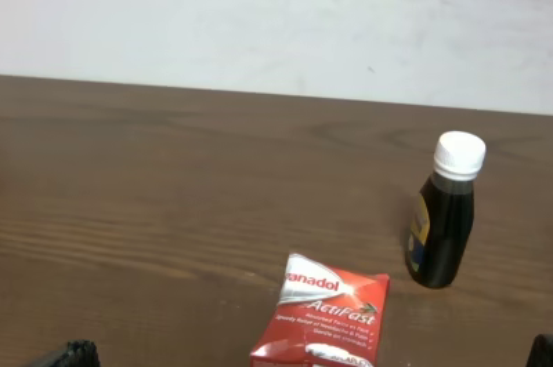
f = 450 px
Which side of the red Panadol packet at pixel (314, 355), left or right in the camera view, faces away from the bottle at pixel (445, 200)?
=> Left
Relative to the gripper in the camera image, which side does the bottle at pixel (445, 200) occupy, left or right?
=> Right
